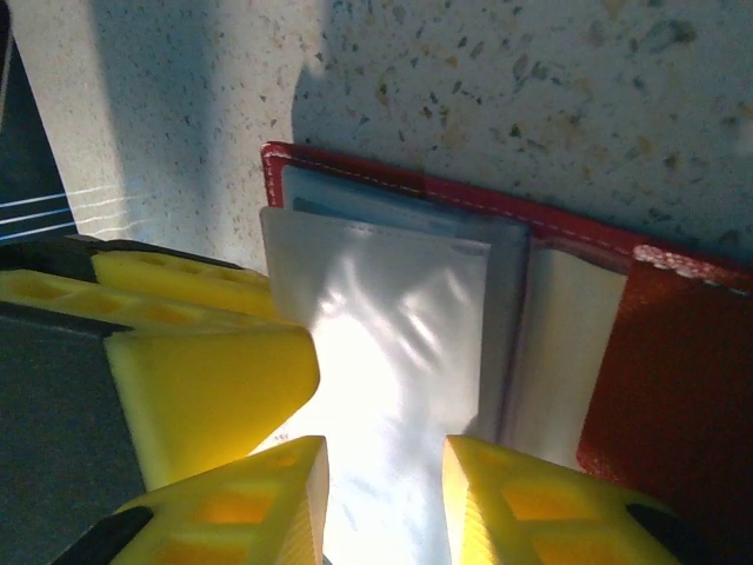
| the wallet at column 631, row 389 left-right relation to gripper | Right. |
